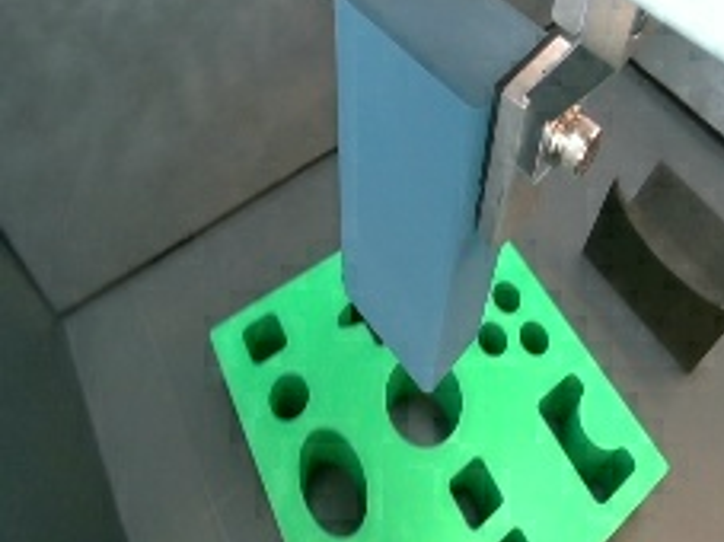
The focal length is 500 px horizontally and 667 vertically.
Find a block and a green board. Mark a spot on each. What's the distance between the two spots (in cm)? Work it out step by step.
Block: pixel (422, 49), depth ≈ 11.9 cm
Green board: pixel (470, 498), depth ≈ 35.8 cm
Offset in the image plane ≈ 17.9 cm
Depth offset = 35.8 - 11.9 = 23.9 cm
Distance = sqrt(offset in the image plane^2 + depth offset^2) = sqrt(17.9^2 + 23.9^2) = 29.9 cm
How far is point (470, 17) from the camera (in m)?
0.126
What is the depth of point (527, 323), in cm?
37.8
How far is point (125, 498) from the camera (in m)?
0.346
